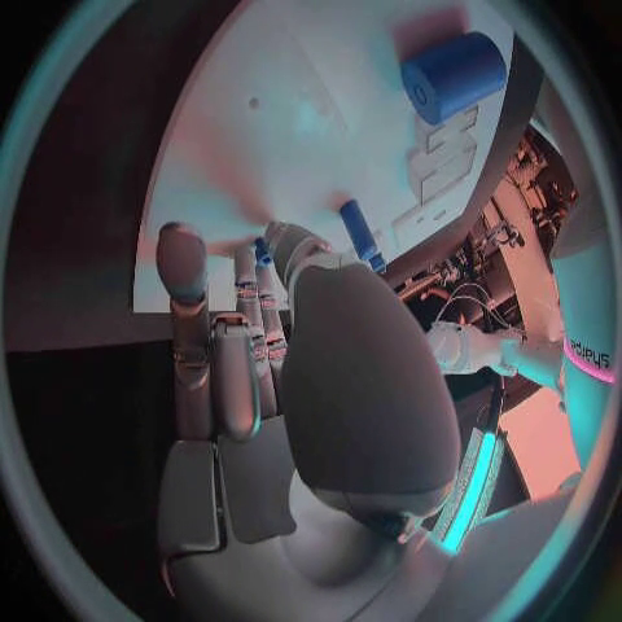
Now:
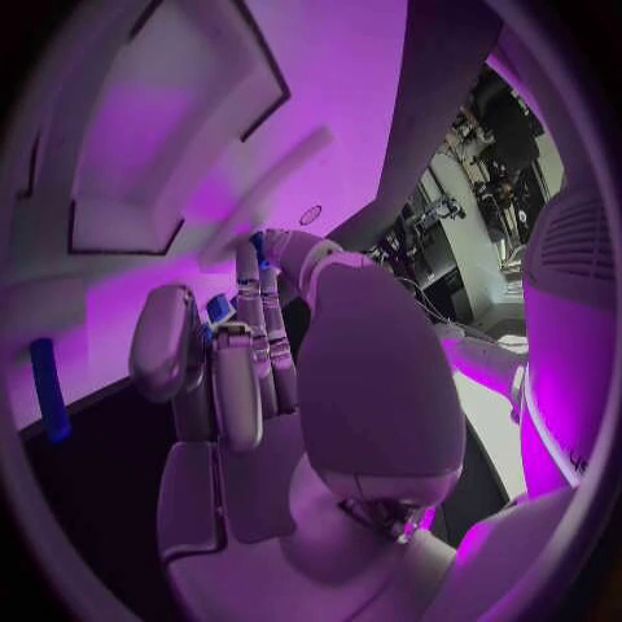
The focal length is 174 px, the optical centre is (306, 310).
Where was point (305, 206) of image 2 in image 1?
[438, 210]
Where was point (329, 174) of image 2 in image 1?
[452, 195]
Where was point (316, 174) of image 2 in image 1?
[449, 194]
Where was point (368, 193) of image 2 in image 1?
[459, 210]
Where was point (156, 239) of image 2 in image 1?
[426, 196]
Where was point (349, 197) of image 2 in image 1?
[451, 210]
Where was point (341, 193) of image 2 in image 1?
[450, 207]
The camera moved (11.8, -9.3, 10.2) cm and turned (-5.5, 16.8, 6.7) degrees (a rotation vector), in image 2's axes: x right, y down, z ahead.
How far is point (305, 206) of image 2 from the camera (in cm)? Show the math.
Match in image 1: (438, 210)
Lens distortion: too large to triangulate
Depth by eye ≈ 13.0 cm
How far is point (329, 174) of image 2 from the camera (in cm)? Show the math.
Match in image 1: (452, 195)
Lens distortion: too large to triangulate
Depth by eye ≈ 11.3 cm
